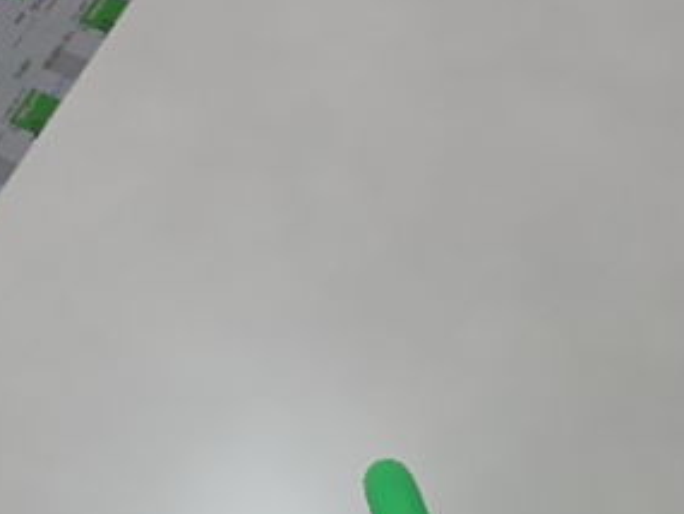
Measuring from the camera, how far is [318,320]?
0.337 metres

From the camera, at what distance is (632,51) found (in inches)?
14.25

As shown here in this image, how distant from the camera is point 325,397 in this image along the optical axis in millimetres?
328

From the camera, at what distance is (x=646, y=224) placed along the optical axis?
0.340 m

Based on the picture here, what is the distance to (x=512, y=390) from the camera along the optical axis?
325 mm

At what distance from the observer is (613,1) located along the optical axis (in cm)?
36.9

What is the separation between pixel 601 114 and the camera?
35.5cm
